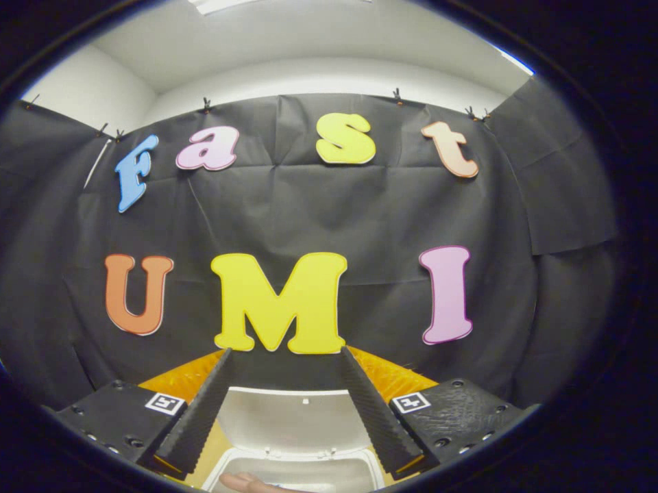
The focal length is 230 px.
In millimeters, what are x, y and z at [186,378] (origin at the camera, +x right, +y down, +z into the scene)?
(-73, 83, 79)

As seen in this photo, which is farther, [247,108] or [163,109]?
[163,109]

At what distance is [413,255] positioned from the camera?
55.7 cm

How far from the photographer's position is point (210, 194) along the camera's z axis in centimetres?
54.9

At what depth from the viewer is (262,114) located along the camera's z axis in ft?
2.102

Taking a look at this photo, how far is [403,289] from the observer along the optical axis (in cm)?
53.6

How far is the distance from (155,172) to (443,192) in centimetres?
95.5

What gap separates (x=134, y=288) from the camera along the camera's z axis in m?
0.454

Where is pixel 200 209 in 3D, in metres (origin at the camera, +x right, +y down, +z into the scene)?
(-0.358, -0.123, 0.536)

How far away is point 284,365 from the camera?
0.483 m

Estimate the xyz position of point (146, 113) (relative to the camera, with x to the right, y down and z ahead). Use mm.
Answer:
(-1014, -951, 706)

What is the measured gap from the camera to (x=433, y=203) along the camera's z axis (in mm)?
590

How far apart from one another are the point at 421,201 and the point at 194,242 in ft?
2.158

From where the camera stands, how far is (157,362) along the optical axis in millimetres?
414

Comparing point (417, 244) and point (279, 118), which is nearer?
point (417, 244)

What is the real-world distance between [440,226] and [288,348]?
555mm

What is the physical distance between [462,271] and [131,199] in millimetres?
1081

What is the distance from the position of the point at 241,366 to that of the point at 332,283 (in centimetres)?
35.3

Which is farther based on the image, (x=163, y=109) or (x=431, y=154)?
(x=163, y=109)

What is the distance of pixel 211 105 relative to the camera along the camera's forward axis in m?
0.699

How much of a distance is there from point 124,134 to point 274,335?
1222 mm

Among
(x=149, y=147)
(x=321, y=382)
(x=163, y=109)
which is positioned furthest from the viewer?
(x=163, y=109)

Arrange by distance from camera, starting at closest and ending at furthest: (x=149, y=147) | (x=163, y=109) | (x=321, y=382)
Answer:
(x=321, y=382), (x=149, y=147), (x=163, y=109)
